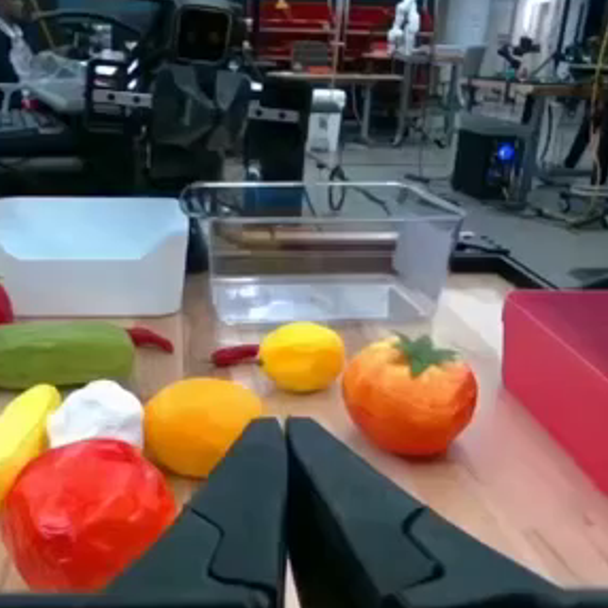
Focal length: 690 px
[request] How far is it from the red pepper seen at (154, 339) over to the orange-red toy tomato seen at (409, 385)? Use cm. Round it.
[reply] 23 centimetres
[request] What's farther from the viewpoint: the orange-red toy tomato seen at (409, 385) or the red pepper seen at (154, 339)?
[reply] the red pepper
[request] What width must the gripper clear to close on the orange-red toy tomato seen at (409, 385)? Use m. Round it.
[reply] 0.07 metres
